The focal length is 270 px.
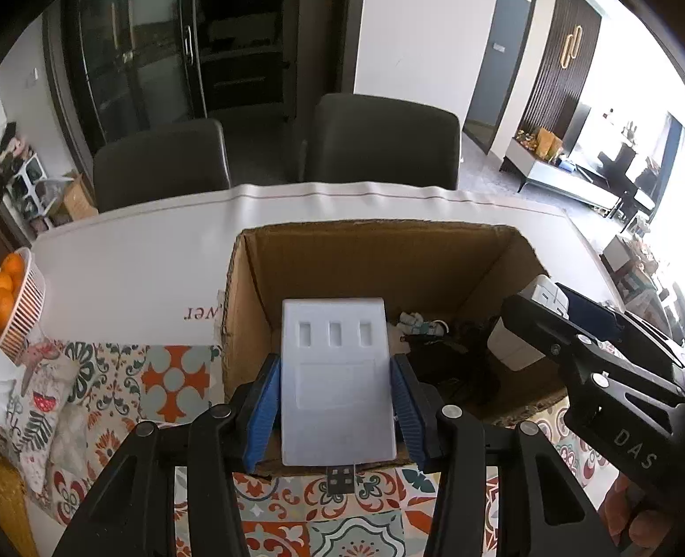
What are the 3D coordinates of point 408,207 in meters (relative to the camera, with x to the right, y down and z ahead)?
(0.115, -0.124, 0.452)

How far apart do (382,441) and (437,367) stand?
0.481 feet

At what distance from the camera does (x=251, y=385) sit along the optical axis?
0.297 ft

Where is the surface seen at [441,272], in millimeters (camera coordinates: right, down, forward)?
(92, -6, 242)

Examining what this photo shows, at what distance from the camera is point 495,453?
2.34 inches

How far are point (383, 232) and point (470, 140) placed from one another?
10.823ft

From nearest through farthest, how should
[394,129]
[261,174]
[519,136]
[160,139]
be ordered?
[160,139] < [394,129] < [261,174] < [519,136]

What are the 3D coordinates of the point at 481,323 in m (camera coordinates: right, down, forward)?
(0.149, 0.047, 0.260)

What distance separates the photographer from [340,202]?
0.44 meters

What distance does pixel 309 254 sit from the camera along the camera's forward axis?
20.0 cm

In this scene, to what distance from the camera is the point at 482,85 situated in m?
2.45

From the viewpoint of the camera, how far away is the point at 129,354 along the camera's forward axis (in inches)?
9.92

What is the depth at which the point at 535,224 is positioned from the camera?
485mm

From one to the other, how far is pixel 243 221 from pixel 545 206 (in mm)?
710

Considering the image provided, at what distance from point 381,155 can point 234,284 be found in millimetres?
562

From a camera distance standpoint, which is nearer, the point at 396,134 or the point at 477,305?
the point at 477,305

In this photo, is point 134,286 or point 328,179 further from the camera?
point 328,179

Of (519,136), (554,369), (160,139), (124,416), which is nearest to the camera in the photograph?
(554,369)

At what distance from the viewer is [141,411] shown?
215 mm

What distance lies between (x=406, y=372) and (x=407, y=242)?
0.12m

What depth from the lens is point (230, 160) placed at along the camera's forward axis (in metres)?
1.80

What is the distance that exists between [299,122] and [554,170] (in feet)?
7.28

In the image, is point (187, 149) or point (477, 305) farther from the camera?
point (187, 149)
